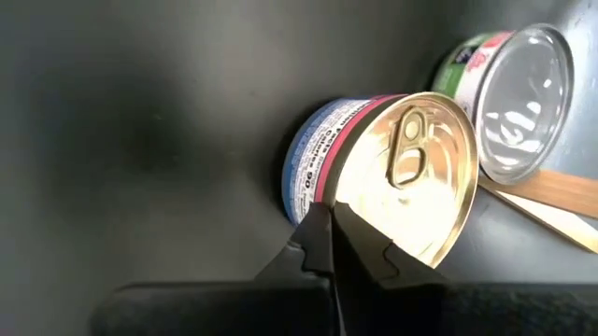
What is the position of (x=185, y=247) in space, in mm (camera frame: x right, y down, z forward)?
(-50, 36, 134)

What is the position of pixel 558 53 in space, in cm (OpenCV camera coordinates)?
(14.3, -6.2, 16.4)

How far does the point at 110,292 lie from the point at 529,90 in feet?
0.74

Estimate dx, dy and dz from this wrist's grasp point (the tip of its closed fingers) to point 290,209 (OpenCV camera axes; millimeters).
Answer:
(-14, 0, 23)

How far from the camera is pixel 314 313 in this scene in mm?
35

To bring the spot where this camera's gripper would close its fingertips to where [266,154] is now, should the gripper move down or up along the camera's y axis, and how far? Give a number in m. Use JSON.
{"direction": "up", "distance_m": 0.025}

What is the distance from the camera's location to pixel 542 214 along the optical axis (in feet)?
0.84

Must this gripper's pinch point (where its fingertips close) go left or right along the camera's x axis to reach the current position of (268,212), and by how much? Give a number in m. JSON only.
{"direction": "left", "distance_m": 0.024}

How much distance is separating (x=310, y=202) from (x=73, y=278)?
0.10m

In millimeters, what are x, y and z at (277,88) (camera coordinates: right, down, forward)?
(-9, -36, 136)

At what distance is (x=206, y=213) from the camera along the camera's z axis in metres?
0.14

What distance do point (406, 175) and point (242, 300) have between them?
0.324ft

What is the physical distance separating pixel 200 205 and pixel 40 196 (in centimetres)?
5.6

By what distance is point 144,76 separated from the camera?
11.2 centimetres

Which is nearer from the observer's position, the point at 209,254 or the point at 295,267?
the point at 295,267

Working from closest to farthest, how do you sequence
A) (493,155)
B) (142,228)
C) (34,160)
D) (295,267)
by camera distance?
(295,267)
(34,160)
(142,228)
(493,155)

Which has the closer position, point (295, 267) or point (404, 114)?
point (295, 267)

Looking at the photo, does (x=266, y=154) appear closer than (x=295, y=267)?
No

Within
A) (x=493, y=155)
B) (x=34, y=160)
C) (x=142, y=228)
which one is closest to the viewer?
(x=34, y=160)

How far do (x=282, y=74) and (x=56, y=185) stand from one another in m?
0.10

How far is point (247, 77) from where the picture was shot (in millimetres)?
129

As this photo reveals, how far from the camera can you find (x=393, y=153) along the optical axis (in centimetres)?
11.3

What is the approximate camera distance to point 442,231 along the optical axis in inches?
5.27

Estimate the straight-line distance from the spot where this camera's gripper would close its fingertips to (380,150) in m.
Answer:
0.03

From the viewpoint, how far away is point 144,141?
4.62 inches

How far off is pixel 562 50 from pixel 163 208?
220 millimetres

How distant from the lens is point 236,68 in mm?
126
